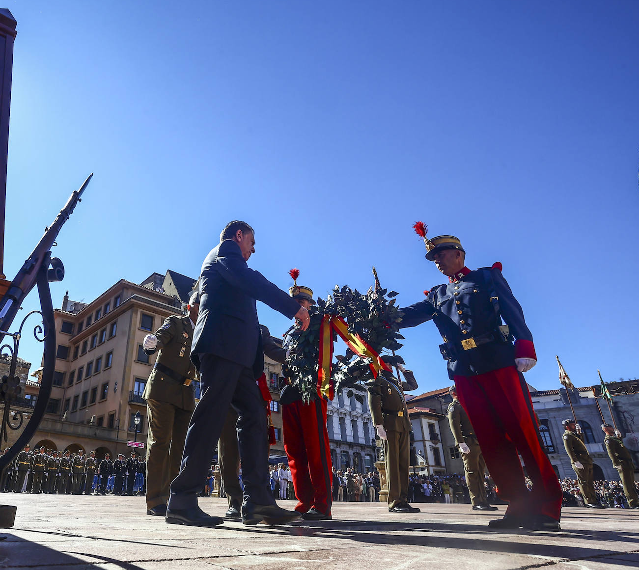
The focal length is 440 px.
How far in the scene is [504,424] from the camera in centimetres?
361

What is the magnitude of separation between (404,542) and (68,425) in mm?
33830

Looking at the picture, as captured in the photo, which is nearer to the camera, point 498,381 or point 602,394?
point 498,381

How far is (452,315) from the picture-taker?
4.20 m

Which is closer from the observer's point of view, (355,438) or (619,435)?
(619,435)

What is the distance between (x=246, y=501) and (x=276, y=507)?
23cm

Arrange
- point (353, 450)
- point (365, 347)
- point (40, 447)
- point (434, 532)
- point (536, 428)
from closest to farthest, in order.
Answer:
point (434, 532)
point (536, 428)
point (365, 347)
point (40, 447)
point (353, 450)

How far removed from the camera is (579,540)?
7.90 ft

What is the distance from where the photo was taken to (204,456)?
3.11 metres

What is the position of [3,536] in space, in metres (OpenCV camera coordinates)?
(-1.41, 1.13, 1.94)

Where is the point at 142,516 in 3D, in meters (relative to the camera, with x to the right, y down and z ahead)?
(-1.76, 2.30, 4.33)

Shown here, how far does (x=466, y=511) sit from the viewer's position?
701 cm

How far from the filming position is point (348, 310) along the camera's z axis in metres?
5.02

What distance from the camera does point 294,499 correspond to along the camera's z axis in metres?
17.9

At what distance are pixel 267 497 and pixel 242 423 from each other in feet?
1.89

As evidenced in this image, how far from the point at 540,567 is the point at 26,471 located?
2332 cm

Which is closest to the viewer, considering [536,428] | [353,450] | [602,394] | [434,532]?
[434,532]

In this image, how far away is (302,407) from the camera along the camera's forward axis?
496 centimetres

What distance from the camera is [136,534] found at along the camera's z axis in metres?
2.33

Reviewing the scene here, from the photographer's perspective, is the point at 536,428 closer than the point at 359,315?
Yes

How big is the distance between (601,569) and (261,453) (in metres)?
2.39

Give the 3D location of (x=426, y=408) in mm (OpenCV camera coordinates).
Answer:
(13259, 15373, 54911)

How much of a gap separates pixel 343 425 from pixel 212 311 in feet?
163
